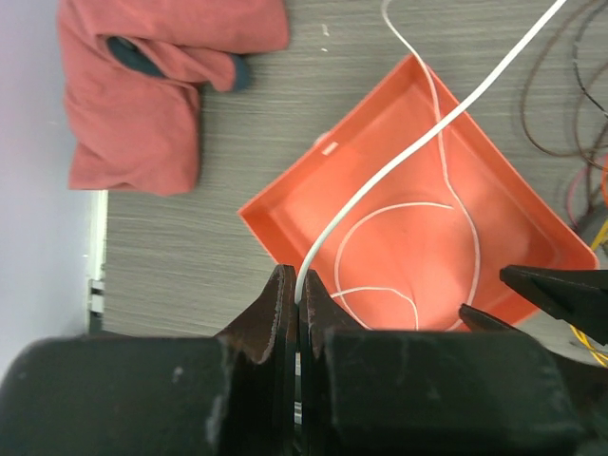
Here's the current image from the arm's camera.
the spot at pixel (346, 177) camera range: 13.5 inches
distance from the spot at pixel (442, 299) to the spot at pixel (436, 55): 8.3 inches
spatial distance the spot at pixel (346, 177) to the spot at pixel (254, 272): 5.2 inches
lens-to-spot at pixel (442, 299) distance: 12.9 inches
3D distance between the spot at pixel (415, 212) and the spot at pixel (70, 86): 14.0 inches
